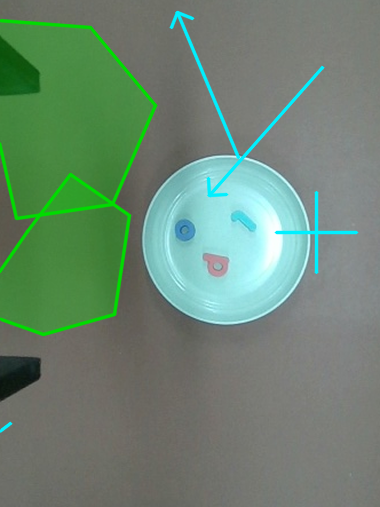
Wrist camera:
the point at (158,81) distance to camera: 549 mm
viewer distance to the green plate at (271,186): 516 mm
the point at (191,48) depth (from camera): 540 mm
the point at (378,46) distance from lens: 502 mm
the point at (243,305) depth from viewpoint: 527 mm
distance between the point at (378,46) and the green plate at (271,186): 200 mm
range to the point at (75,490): 592 mm
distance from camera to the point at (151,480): 573 mm
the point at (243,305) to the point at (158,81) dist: 294 mm
